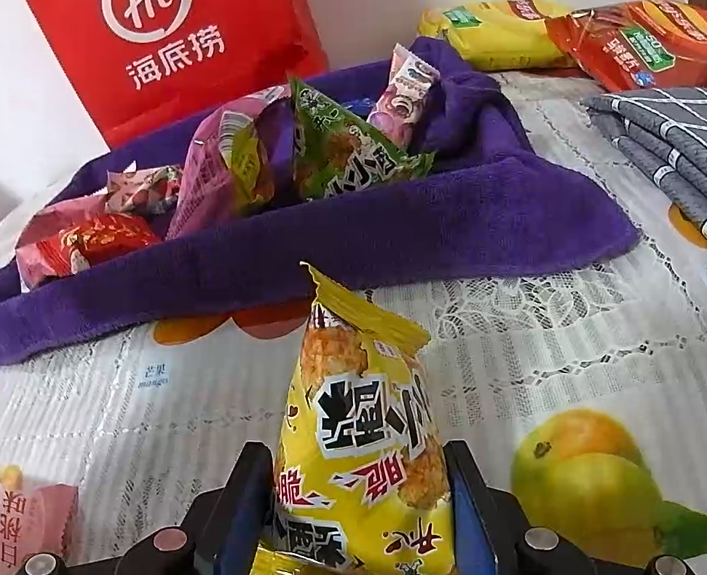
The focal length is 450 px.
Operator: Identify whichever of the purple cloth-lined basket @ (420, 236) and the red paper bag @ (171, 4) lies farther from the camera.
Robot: I'd go with the red paper bag.
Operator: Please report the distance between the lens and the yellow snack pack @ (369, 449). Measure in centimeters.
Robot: Maybe 8.8 centimeters.
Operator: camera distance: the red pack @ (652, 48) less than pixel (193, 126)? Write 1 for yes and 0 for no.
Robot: 1
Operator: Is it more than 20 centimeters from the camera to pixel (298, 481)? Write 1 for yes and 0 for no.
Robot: 0
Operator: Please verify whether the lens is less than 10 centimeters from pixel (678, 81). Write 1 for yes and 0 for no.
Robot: 0
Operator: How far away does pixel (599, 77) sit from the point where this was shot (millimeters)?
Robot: Approximately 259 millimeters.
